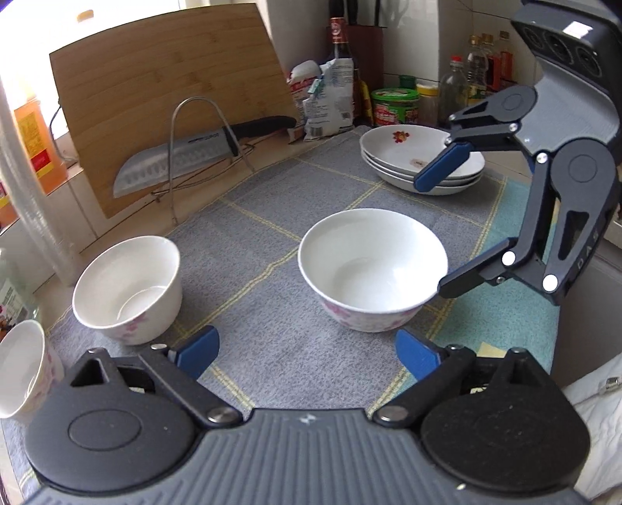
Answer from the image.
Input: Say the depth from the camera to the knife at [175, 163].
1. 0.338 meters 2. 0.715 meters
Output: 1
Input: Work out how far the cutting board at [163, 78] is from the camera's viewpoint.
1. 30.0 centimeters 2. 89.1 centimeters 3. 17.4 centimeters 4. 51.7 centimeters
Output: 1
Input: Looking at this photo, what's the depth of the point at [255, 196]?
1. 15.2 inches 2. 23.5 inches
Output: 1
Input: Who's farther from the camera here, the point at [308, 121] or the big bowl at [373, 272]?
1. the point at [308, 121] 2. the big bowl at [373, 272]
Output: 1
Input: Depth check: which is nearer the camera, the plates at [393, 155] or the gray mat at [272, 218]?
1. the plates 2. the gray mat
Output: 2
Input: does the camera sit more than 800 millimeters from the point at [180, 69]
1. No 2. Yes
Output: 1
